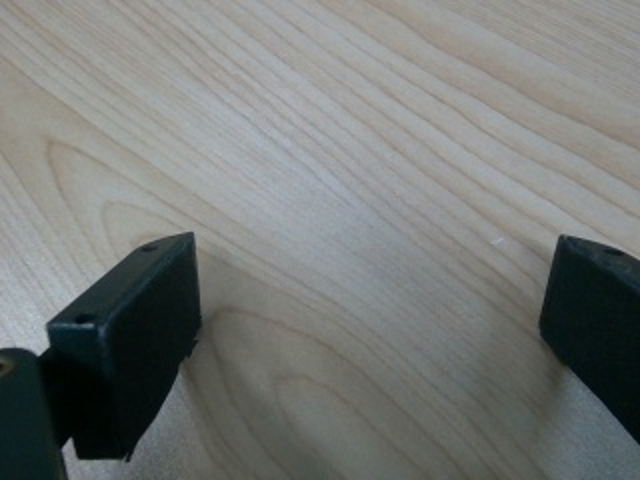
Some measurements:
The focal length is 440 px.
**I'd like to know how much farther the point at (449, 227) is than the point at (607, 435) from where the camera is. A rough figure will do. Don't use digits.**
twenty-three millimetres

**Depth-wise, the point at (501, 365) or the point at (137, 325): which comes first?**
the point at (137, 325)

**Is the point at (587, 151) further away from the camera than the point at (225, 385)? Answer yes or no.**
yes

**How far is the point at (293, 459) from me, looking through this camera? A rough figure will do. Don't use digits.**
eighty-nine millimetres

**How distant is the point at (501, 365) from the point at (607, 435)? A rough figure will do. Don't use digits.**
twenty-five millimetres

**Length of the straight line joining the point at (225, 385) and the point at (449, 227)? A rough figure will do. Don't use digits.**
sixty-seven millimetres

